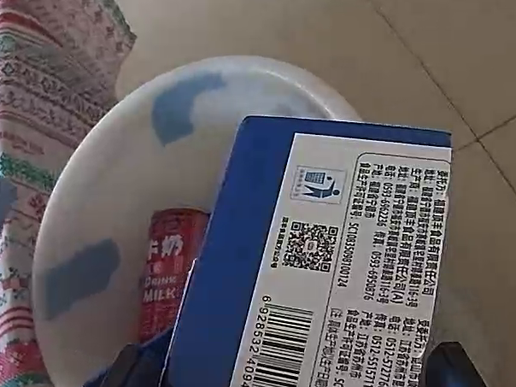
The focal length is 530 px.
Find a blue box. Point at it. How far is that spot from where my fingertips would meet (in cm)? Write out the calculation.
Where the fingertips would meet: at (298, 363), depth ~ 12.9 cm
Blue box: at (301, 332), depth ~ 11.1 cm
Forward = object depth - fingertip depth = 11.1 - 12.9 = -1.8 cm
Right of the fingertips ~ 0.1 cm
Down from the fingertips ~ -1.2 cm
Straight-line distance = sqrt(forward**2 + right**2 + down**2) = sqrt((-1.8)**2 + 0.1**2 + (-1.2)**2) = 2.2 cm
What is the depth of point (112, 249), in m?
0.288
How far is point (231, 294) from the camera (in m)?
0.117
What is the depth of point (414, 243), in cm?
11.3
